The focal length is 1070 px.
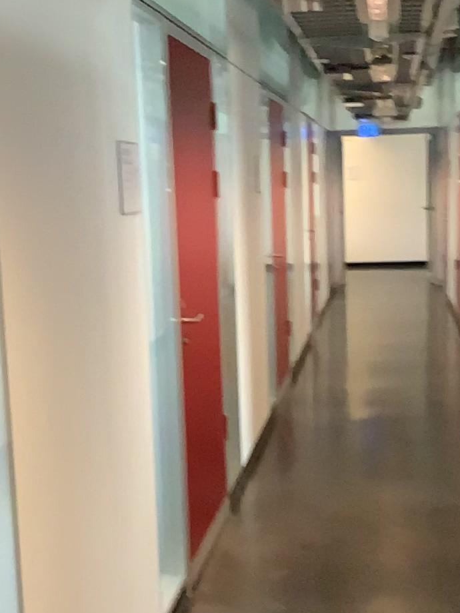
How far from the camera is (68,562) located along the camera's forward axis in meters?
2.66

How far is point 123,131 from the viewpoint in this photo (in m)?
3.16

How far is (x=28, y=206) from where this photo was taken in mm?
2363

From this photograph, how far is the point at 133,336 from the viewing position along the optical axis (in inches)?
127

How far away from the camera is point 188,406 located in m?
4.17

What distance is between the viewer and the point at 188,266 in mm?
4170

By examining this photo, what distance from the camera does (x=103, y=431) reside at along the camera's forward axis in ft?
9.54

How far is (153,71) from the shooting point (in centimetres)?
367
